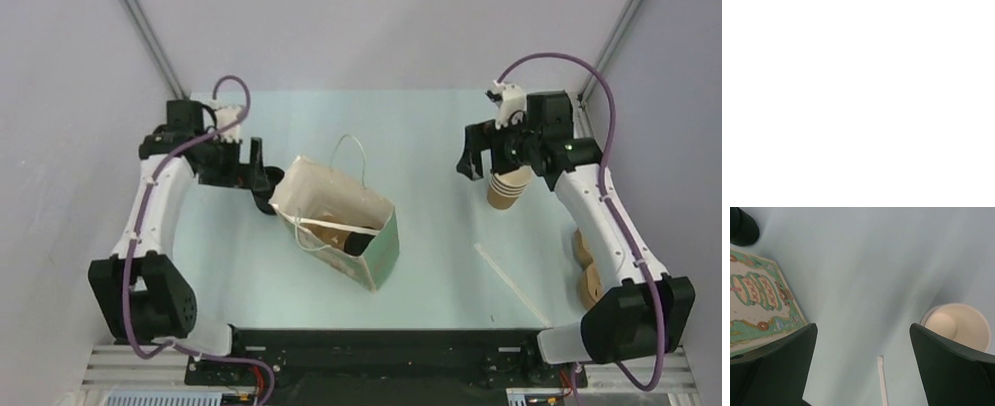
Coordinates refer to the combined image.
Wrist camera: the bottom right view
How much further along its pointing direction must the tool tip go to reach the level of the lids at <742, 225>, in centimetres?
The axial distance from the jaws to the lids at <742, 225> is 32.2 centimetres.

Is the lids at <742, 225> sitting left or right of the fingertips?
To grasp the lids at <742, 225>, the jaws have to slide left.

